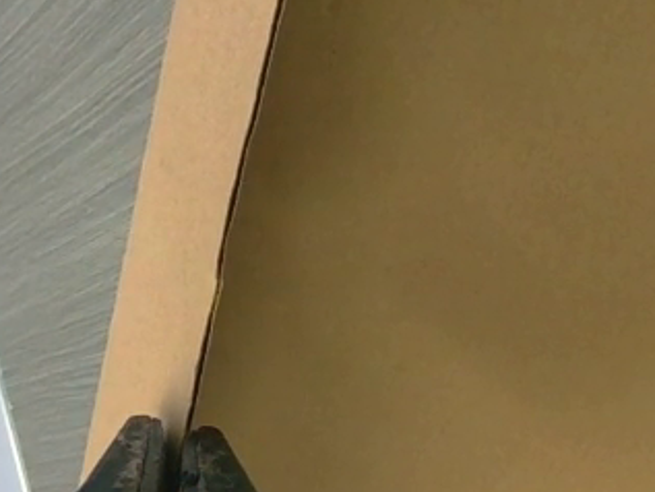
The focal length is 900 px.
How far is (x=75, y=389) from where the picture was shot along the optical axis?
1.613 ft

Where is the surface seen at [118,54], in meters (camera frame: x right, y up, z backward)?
(-0.101, 0.092, -0.432)

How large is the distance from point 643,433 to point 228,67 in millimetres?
197

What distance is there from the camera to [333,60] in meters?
0.197

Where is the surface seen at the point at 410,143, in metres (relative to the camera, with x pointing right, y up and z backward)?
(0.018, 0.023, -0.215)

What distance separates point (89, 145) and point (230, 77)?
0.345 meters

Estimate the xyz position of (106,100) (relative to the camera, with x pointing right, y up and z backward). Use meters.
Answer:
(-0.111, 0.072, -0.442)

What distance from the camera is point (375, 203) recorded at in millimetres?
215

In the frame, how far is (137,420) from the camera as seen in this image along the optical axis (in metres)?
0.139

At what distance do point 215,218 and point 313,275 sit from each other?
78 mm

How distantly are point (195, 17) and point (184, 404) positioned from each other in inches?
2.31

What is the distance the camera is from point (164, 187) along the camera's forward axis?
0.462 feet

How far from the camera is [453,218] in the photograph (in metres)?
0.228

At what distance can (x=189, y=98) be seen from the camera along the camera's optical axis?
0.136 m

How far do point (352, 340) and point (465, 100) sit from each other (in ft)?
0.203

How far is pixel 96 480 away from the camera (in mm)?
108

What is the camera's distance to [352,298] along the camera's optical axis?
0.219 meters

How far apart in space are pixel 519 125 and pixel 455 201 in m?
0.024
